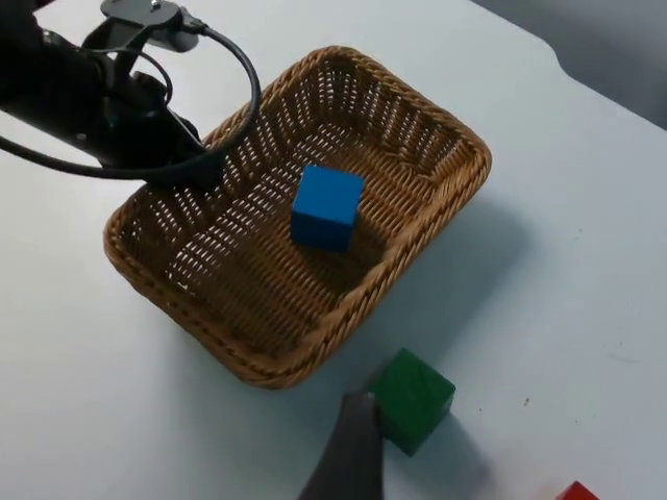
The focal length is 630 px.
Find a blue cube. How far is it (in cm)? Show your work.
Position in the image: (325, 205)
Edges: (316, 246), (334, 170)
Size in the image = sqrt((334 - 316)^2 + (246 - 170)^2) = 78 px
Actual size: about 6.9 cm
Depth = focal length * actual size / size in the image = 630 * 6.9 / 78 = 55.7 cm
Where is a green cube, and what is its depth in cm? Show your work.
Position in the image: (413, 395)
Edges: (378, 378), (437, 425)
Size in the image = sqrt((437 - 378)^2 + (425 - 378)^2) = 75 px
Actual size: about 5.4 cm
Depth = focal length * actual size / size in the image = 630 * 5.4 / 75 = 45.4 cm
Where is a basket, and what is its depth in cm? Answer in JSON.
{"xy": [272, 304], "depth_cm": 54.3}
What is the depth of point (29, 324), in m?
0.549
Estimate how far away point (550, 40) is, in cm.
77.0
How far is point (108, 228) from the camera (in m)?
0.515
